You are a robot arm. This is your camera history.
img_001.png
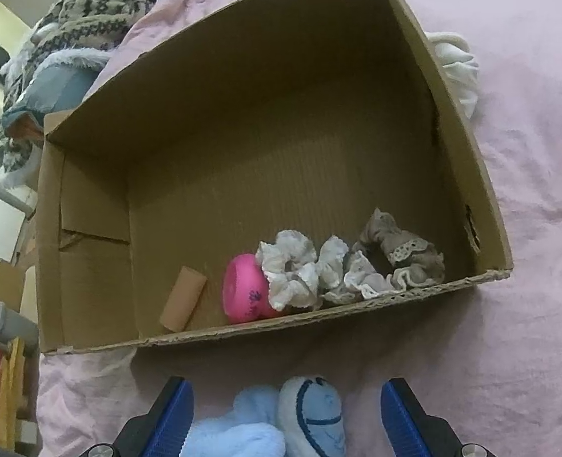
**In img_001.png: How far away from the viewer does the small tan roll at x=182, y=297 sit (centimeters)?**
26.2

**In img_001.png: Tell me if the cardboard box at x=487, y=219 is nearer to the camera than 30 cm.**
Yes

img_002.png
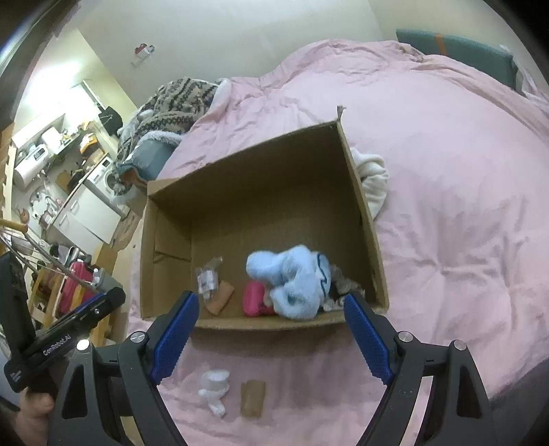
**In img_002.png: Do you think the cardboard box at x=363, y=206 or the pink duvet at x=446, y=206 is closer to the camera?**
cardboard box

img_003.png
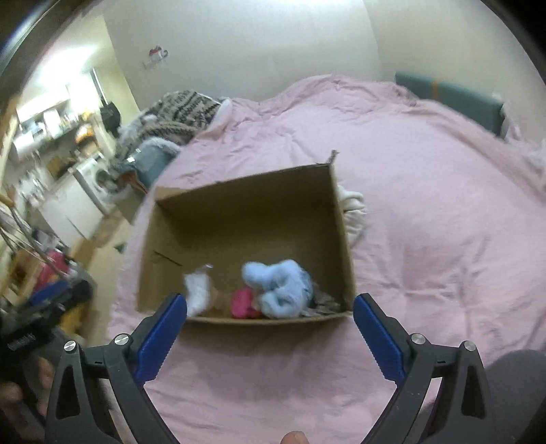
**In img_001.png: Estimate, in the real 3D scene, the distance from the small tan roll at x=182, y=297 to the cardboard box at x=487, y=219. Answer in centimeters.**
21.9

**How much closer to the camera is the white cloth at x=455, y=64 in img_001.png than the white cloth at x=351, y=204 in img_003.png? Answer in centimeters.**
11.1

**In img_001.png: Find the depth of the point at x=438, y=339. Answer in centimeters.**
16.8

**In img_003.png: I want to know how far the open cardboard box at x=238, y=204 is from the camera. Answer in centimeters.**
33.3

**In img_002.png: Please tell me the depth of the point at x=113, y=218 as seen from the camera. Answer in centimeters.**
223.8

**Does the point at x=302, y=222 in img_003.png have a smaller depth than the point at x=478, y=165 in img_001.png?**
No

